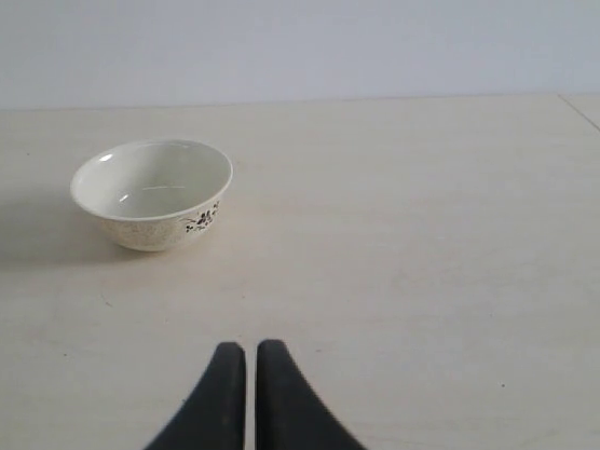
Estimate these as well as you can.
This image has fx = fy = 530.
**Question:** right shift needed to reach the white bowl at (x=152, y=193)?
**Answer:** Nope

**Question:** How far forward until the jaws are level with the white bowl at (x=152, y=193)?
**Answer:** 355 millimetres more.

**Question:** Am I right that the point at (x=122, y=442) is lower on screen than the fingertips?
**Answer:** Yep.

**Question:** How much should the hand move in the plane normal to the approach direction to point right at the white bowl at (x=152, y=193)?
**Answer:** You'd move 85 millimetres to the left and 56 millimetres down.

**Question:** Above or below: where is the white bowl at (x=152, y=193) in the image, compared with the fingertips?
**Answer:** In the image, the white bowl at (x=152, y=193) is above the fingertips.

